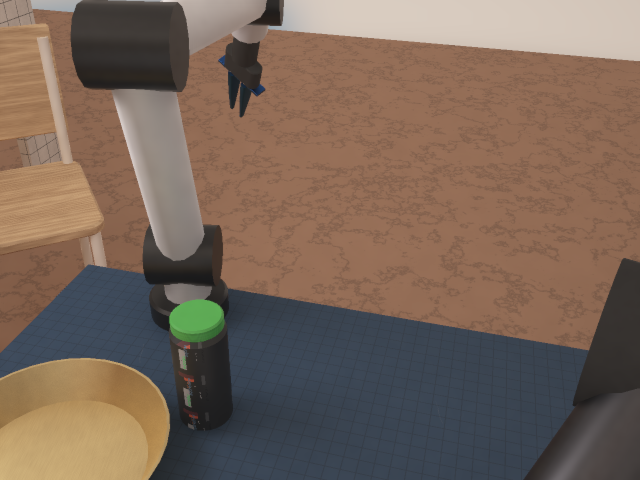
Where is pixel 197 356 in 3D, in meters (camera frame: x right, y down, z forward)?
(-0.125, 0.119, 0.663)

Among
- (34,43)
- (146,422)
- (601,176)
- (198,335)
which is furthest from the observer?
(601,176)

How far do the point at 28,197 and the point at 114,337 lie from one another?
101.4 cm

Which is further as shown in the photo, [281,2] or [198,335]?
[281,2]

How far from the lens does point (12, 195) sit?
1718 mm

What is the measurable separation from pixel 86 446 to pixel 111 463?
0.039 metres

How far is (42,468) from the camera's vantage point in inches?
26.63

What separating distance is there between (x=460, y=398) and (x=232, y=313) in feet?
1.079

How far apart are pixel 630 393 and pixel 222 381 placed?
0.470 metres

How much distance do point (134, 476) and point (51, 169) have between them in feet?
4.550

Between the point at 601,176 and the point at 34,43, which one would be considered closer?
the point at 34,43

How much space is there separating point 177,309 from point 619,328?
0.471 meters

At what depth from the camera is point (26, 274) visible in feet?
7.226

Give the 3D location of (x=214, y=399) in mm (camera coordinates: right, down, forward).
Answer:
(-114, 172, 701)

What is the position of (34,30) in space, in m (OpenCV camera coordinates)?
(-0.742, -0.544, 1.688)

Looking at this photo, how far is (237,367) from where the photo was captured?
2.674 feet

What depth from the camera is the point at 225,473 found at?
2.232 ft

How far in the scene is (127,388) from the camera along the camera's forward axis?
2.445 feet

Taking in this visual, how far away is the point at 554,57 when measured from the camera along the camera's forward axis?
176.80 inches

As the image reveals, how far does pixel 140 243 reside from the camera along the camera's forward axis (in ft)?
7.809

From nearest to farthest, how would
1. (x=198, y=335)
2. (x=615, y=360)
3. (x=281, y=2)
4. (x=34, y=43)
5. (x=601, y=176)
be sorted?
(x=615, y=360) → (x=198, y=335) → (x=281, y=2) → (x=34, y=43) → (x=601, y=176)

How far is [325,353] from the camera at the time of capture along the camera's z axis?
2.756 feet

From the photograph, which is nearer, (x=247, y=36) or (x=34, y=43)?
(x=247, y=36)
